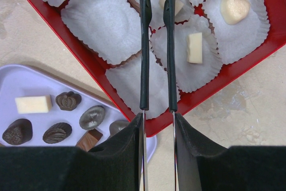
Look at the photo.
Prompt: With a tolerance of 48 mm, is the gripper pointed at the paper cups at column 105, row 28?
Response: No.

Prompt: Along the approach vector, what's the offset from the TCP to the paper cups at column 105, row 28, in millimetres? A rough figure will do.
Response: Approximately 113 mm.

